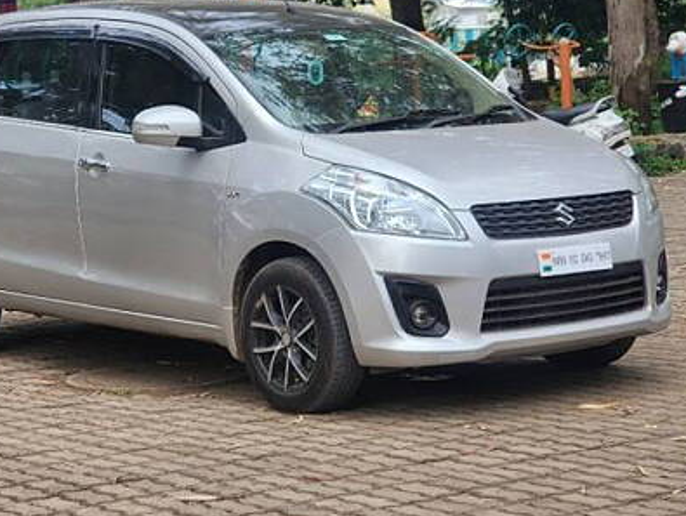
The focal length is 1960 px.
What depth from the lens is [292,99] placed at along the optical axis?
9019 mm

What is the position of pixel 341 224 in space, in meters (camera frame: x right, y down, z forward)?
(-0.01, -0.14, 8.25)

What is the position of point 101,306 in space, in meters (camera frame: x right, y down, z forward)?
(-1.19, 0.24, 9.60)

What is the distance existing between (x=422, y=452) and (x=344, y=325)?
0.80 m

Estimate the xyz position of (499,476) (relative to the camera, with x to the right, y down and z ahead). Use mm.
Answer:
(572, 801, 7213)

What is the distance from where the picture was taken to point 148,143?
9074 millimetres

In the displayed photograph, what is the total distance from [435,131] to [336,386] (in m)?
1.35

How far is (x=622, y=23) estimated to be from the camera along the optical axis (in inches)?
902

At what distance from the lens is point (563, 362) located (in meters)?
9.64

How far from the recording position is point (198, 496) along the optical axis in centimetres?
700

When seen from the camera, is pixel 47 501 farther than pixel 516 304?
No

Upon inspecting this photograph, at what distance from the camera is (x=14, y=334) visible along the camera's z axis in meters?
11.5

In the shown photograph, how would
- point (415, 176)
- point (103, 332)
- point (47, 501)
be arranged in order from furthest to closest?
1. point (103, 332)
2. point (415, 176)
3. point (47, 501)

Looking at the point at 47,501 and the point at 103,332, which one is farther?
the point at 103,332

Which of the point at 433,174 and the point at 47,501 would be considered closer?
the point at 47,501

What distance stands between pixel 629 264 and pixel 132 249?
2357 mm

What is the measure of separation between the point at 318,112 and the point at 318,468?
210cm

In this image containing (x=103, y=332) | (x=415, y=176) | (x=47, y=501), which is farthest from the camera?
(x=103, y=332)

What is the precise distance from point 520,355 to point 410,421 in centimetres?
54

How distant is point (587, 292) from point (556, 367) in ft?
3.89

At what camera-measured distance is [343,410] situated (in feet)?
28.1

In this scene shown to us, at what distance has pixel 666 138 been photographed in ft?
70.9

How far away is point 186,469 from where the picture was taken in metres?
7.48
